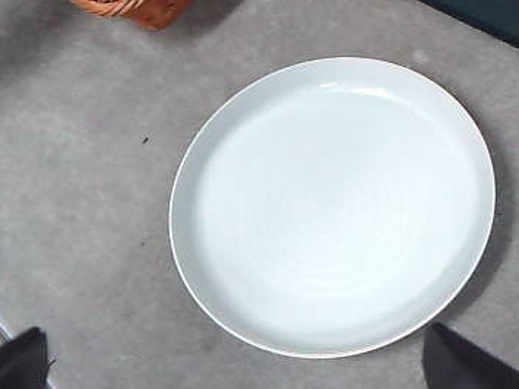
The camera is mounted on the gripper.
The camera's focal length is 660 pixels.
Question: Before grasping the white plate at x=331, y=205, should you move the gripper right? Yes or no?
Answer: Yes

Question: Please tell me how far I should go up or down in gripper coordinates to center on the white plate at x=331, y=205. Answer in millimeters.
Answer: Down 76 millimeters

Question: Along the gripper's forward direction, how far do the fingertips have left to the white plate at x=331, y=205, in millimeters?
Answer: Approximately 250 millimeters

